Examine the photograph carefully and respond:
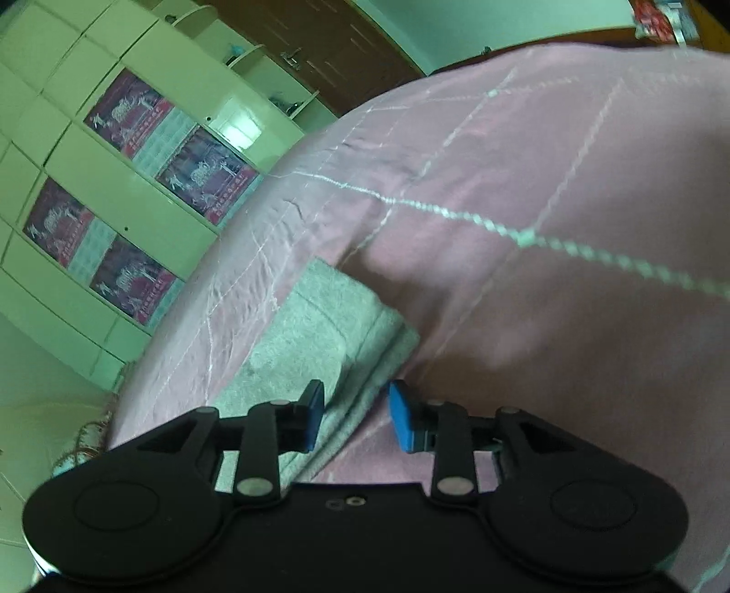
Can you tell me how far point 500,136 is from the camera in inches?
7.90

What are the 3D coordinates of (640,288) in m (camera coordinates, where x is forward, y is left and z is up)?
(0.089, -0.097, 0.008)

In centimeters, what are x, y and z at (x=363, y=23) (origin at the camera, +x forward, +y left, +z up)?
(187.0, -1.5, 217.2)

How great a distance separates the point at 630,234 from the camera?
10.0 centimetres

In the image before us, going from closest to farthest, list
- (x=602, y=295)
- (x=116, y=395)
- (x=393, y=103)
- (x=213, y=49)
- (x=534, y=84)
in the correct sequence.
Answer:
(x=602, y=295), (x=534, y=84), (x=393, y=103), (x=116, y=395), (x=213, y=49)

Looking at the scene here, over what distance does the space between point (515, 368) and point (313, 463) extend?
0.109m

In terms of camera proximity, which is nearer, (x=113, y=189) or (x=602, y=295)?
(x=602, y=295)

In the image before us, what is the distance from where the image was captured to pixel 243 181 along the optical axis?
167.4 centimetres

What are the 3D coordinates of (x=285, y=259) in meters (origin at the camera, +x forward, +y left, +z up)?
(0.366, 0.083, 0.058)

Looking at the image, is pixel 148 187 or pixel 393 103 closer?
pixel 393 103

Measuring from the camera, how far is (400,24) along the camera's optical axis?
6.156 feet

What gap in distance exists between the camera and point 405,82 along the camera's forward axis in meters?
2.172

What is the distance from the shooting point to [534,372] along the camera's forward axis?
0.353 ft

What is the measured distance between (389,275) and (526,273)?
0.293ft

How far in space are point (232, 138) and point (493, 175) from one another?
179.2cm

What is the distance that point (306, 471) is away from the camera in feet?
0.527

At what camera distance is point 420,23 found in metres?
1.755

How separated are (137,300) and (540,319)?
2.048m

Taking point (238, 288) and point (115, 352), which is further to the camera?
point (115, 352)

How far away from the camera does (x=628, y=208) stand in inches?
4.13

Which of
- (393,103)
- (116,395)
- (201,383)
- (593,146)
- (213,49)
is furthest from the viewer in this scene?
(213,49)

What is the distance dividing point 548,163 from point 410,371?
135mm

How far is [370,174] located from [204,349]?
0.314 metres
